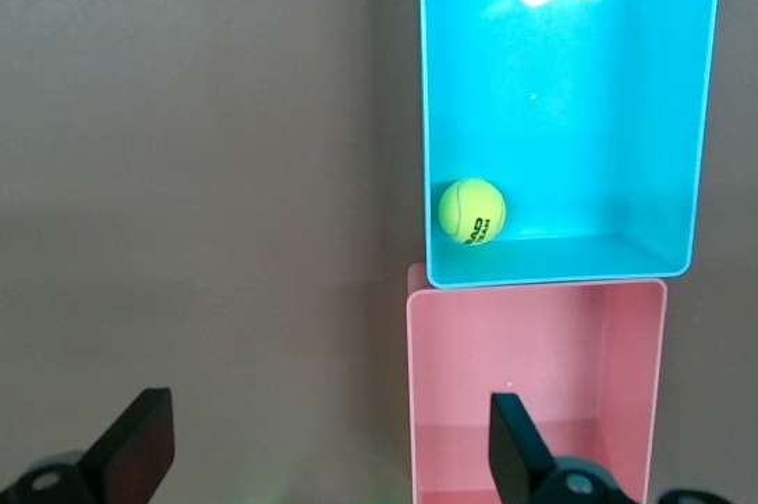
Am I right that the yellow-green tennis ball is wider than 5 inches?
no
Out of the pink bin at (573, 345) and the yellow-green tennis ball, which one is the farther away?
the pink bin
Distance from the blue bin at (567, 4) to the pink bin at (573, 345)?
14.4 inches
